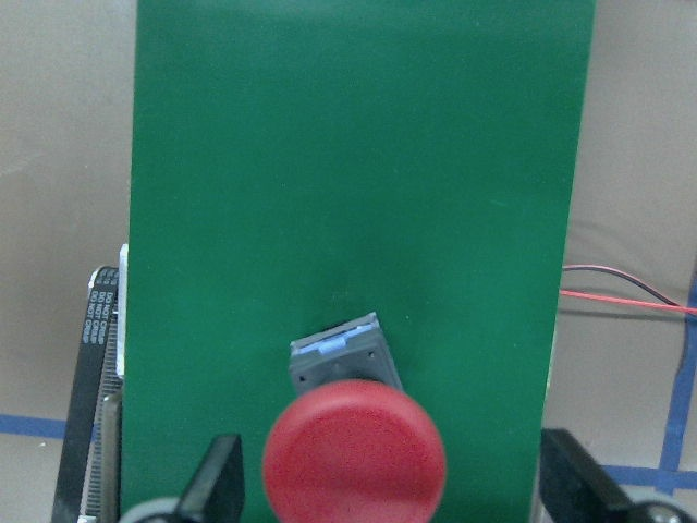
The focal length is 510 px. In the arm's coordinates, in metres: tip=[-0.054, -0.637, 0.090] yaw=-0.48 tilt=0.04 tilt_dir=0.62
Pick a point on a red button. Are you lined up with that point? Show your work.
Red button: at (354, 454)
Where the gripper would land: (387, 443)
Error right in the picture ≈ -0.010 m
Error up in the picture ≈ 0.007 m, after correcting for the viewing angle (in raw pixels, the point is below the landing spot)
Picture right, in the arm's axes = (cos(yaw), sin(yaw)) = (cos(-0.48), sin(-0.48)) = (0.887, -0.462)
Picture up, in the arm's axes = (-sin(yaw), cos(yaw)) = (0.462, 0.887)
Move = error right · picture right + error up · picture up = -0.010 · (0.887, -0.462) + 0.007 · (0.462, 0.887) = (-0.006, 0.011) m
Goal = tip + move = (-0.054, -0.637) + (-0.006, 0.011) = (-0.060, -0.626) m
Distance to move = √((-0.006)² + 0.011²) = 0.013 m
Lined up (within 0.02 m)? 0.013 < 0.02, so yes
